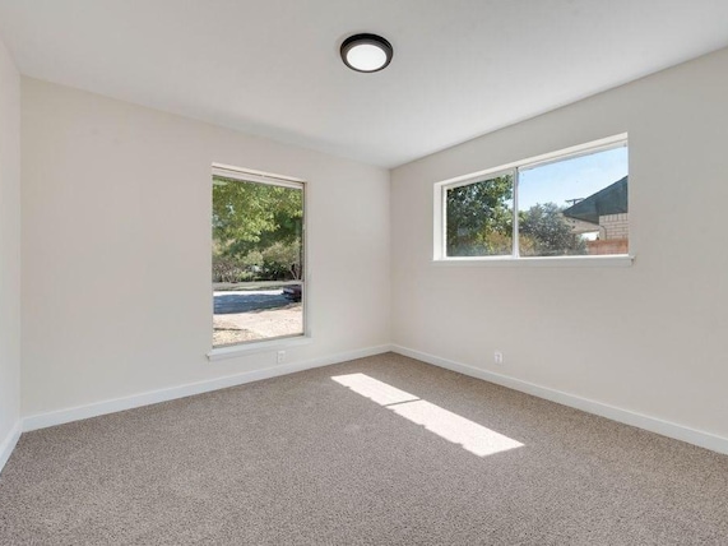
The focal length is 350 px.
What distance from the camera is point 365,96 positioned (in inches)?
109

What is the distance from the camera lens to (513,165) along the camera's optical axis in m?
3.37

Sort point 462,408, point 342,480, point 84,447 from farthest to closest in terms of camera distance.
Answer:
point 462,408 > point 84,447 > point 342,480

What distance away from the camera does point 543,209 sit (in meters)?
3.20

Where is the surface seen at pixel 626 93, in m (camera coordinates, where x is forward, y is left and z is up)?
(2.54, -1.92, 1.30)

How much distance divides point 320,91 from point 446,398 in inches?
107

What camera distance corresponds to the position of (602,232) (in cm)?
279

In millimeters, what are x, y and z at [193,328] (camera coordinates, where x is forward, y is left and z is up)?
(3234, 1536, -503)

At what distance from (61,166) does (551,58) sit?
11.4ft

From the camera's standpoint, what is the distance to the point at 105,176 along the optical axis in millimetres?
2807

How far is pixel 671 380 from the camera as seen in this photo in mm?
2358

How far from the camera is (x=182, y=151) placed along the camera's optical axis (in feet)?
10.4

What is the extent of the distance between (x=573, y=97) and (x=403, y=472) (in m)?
2.97

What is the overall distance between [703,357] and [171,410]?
3828 millimetres

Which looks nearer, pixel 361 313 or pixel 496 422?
pixel 496 422

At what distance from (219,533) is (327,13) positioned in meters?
2.57

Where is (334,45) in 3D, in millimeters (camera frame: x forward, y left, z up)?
(2149, 174, 1375)

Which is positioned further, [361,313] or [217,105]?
[361,313]

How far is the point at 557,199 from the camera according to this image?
3.09 meters

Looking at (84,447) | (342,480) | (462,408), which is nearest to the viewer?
(342,480)

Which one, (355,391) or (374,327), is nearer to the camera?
(355,391)

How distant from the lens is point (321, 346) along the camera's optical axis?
4.12 m

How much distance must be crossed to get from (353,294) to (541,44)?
10.1 feet
